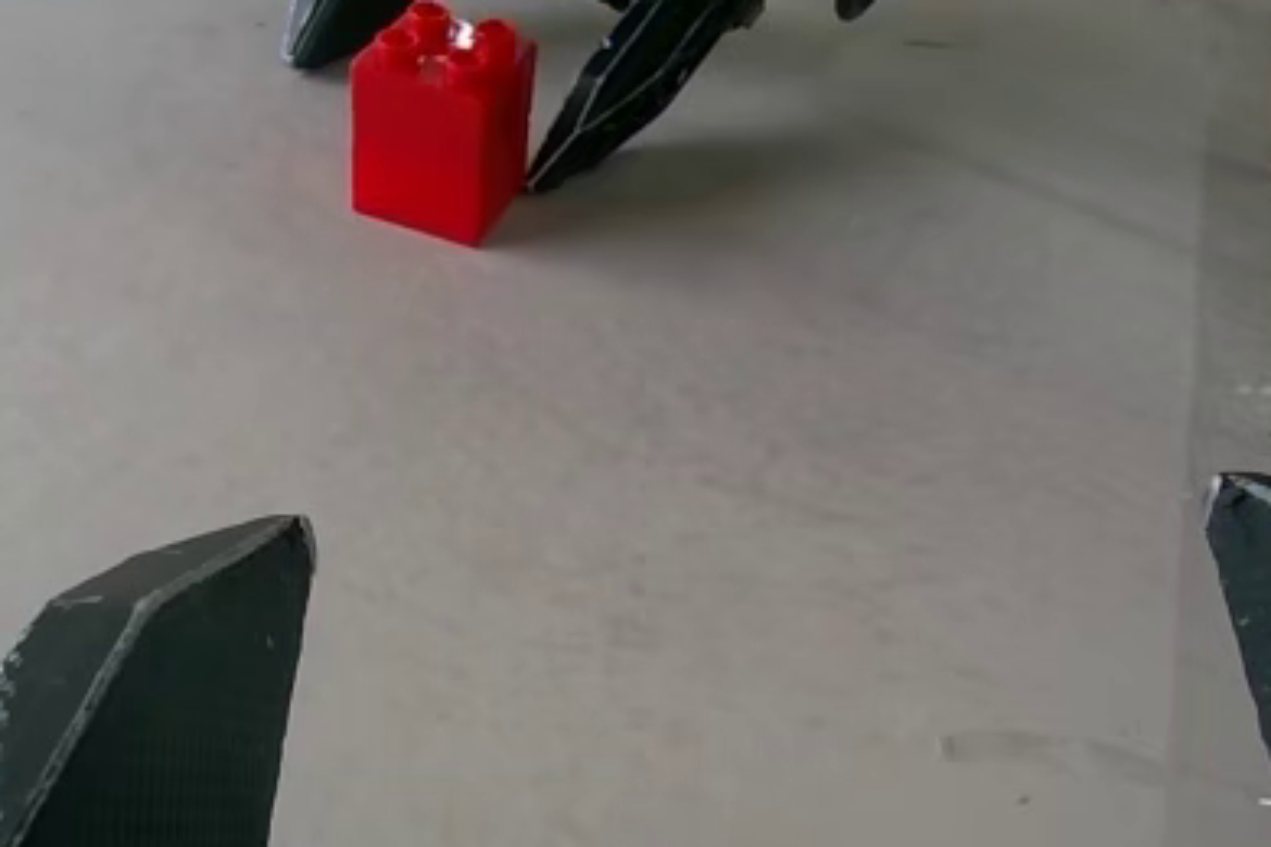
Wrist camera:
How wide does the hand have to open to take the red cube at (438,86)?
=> 3.8 centimeters.
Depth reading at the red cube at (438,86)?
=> 27.1 centimeters.
